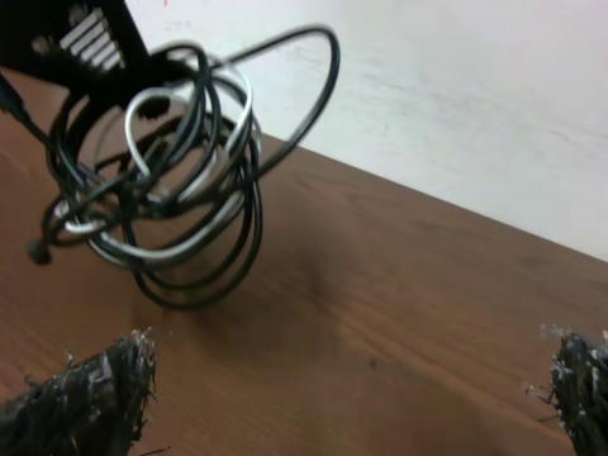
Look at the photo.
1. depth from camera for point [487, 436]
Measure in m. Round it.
Around 0.28 m
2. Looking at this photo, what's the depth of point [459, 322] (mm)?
Around 376 mm
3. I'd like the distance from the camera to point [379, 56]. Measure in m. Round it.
Around 0.58 m
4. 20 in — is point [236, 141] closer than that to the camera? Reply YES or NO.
YES
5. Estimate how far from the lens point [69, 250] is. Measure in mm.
Around 383 mm
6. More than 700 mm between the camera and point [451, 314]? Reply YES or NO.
NO
